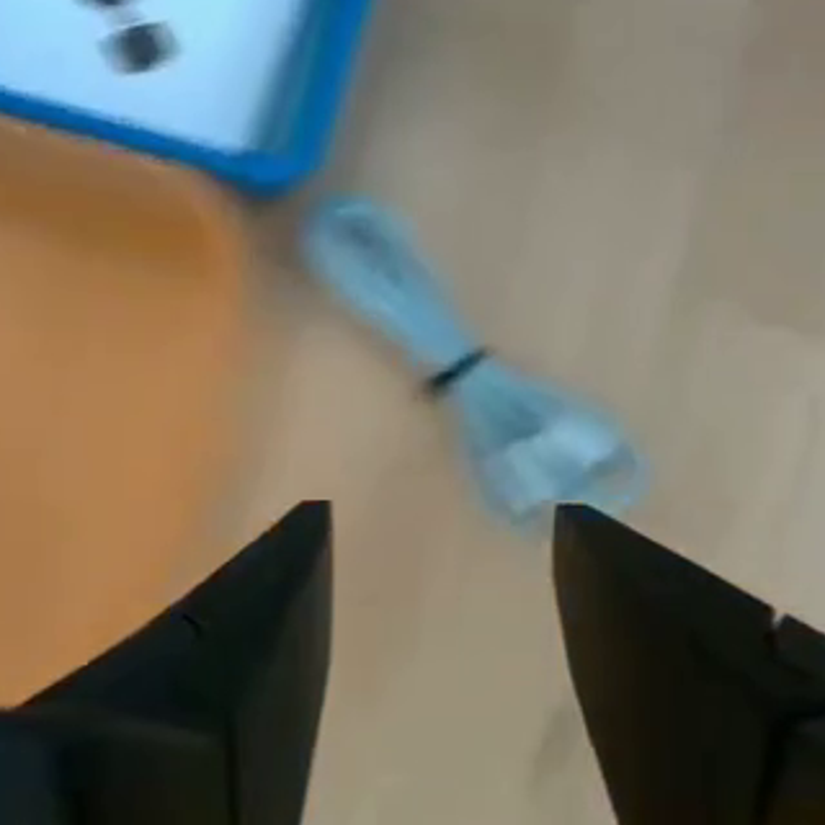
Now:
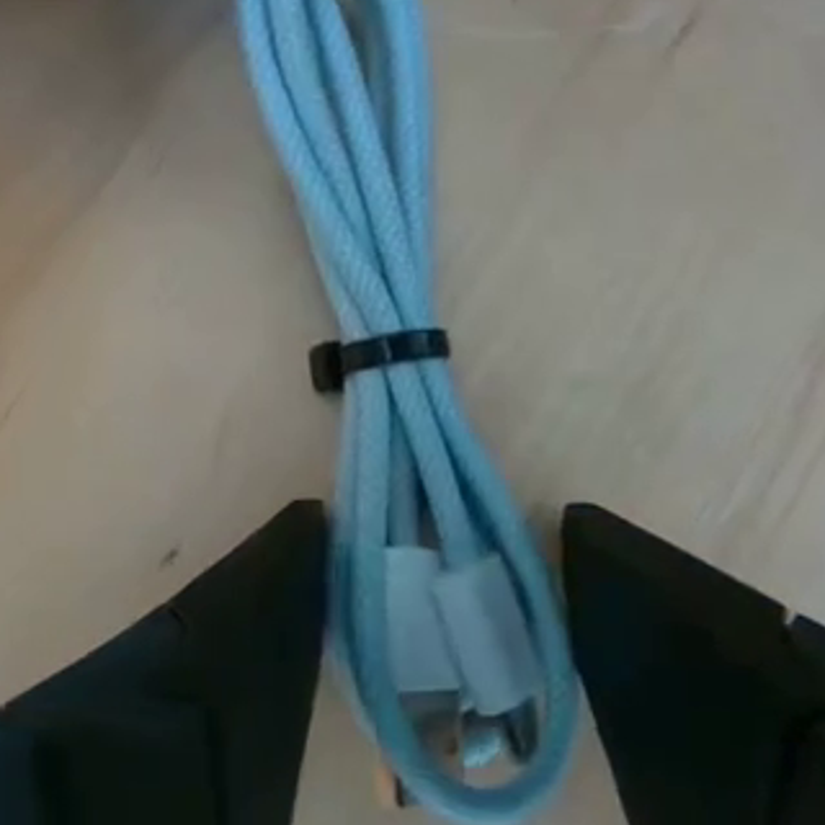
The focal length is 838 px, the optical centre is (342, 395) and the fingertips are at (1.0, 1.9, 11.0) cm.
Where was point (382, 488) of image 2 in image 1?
[487, 425]
